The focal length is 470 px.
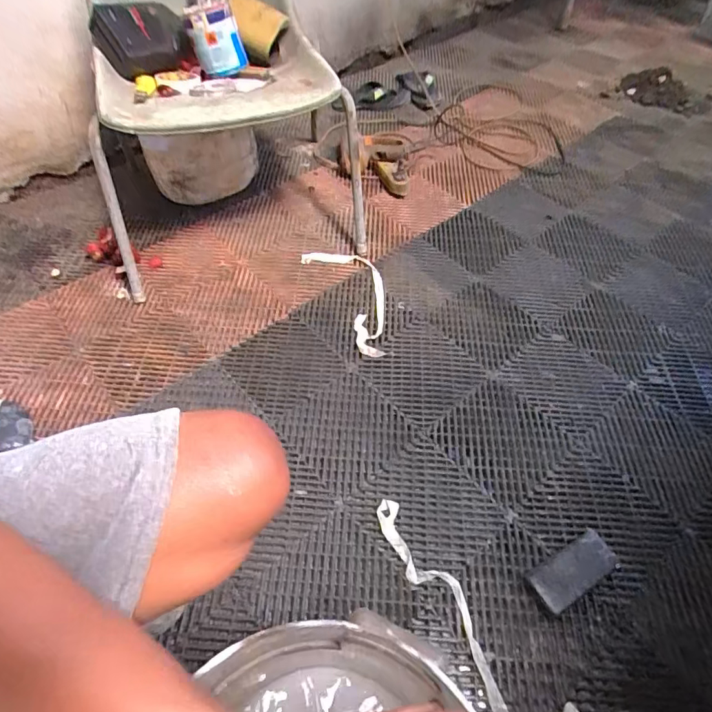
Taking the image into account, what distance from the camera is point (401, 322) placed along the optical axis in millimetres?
1019

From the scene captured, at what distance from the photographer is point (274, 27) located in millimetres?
927

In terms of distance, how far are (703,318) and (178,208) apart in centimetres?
131.6

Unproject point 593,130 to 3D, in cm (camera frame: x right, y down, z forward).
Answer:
(78.9, -75.1, 156.3)

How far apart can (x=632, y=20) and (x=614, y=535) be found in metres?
2.232

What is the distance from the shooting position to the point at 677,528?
0.770m

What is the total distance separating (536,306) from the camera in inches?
42.19

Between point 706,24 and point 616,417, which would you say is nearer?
point 616,417

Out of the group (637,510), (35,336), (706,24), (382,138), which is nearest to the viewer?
(637,510)

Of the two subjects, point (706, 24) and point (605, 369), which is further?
point (706, 24)

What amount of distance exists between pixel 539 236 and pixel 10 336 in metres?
1.235

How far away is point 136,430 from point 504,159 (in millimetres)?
1341

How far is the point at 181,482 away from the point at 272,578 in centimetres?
41.7

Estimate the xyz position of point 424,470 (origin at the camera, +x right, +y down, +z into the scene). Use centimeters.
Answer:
(12.0, 20.1, 82.8)

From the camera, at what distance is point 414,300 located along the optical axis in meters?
1.068

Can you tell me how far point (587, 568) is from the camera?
0.705 meters

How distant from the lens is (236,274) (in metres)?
1.095

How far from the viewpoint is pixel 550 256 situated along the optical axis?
3.828 feet

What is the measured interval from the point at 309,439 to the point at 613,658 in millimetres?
564

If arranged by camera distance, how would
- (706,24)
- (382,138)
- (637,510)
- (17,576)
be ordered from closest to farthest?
(17,576), (637,510), (382,138), (706,24)

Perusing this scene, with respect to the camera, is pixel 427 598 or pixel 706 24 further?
pixel 706 24

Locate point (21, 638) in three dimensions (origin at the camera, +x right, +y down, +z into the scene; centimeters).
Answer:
(-18.0, 15.2, 25.3)

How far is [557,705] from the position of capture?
2.068 ft
